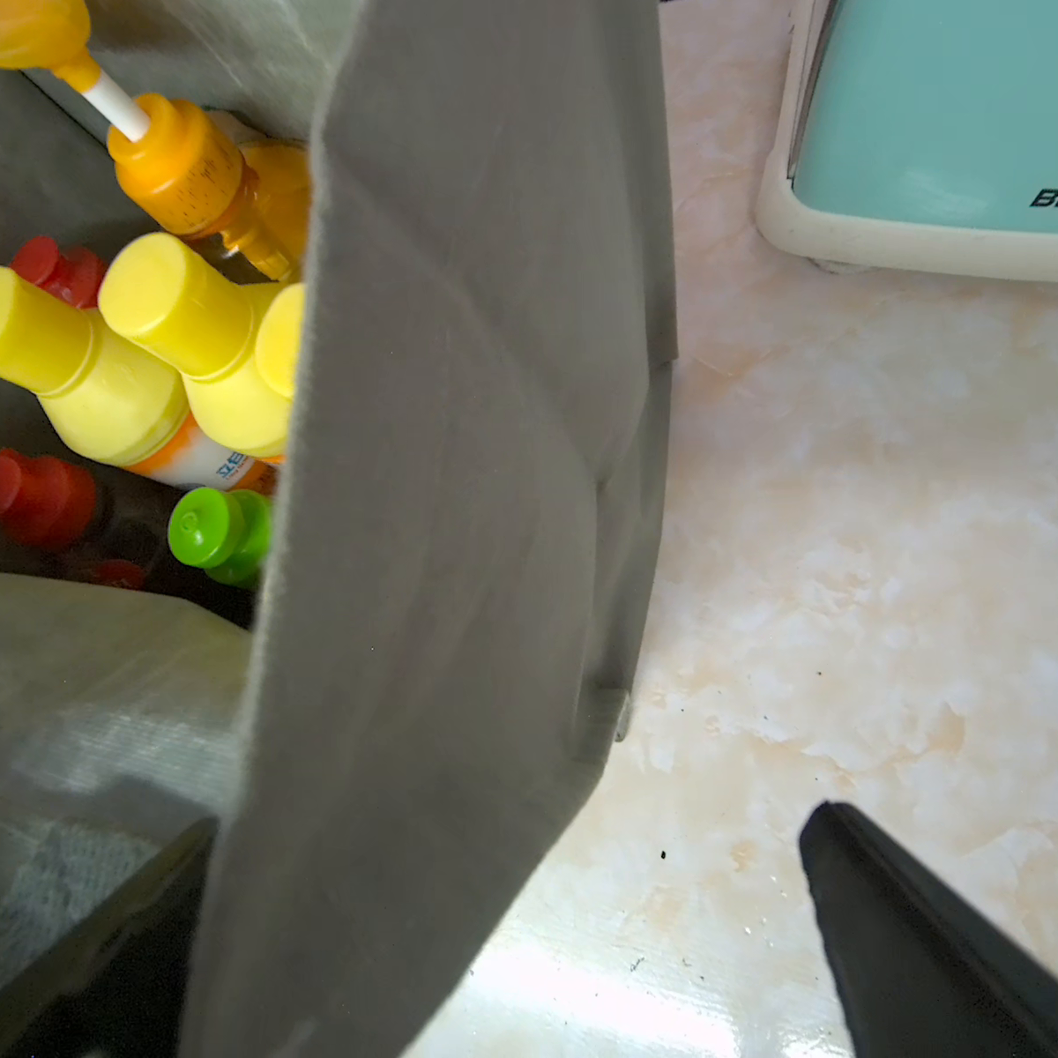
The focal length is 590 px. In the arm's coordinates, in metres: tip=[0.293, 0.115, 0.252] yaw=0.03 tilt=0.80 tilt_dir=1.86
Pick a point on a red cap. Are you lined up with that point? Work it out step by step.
Red cap: pixel (27, 494)
Going straight down, the gripper lands at: (643, 750)
Gap right in the image ≈ -0.189 m
Gap up in the image ≈ 0.084 m
Image right, in the arm's axes = (cos(yaw), sin(yaw)) = (cos(0.03), sin(0.03)) = (1.000, 0.030)
Image up, in the arm's axes = (-sin(yaw), cos(yaw)) = (-0.030, 1.000)
Move = gap right * image right + gap up * image up = -0.189 * (1.000, 0.030) + 0.084 * (-0.030, 1.000) = (-0.192, 0.078) m
Target = tip + move = (0.293, 0.115) + (-0.192, 0.078) = (0.101, 0.193) m
Distance to move = sqrt((-0.192)^2 + 0.078^2) = 0.207 m
Lined up (within 0.02 m)? 0.207 >= 0.02, so no
